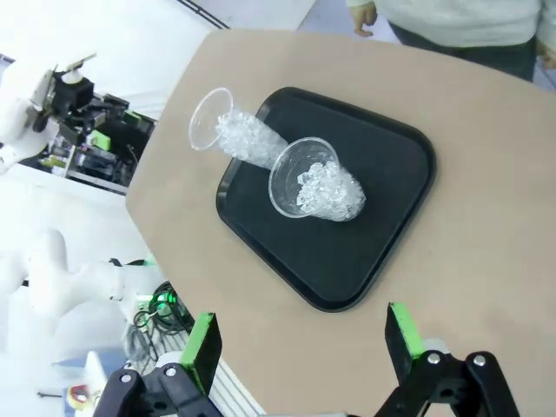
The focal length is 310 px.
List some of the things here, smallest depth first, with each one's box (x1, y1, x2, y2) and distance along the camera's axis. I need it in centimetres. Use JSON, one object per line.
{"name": "clear plastic cup", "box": [268, 137, 366, 222], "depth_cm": 37.4}
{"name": "black tray", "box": [216, 88, 435, 312], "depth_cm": 40.7}
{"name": "clear plastic cup", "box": [189, 88, 288, 169], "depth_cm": 43.2}

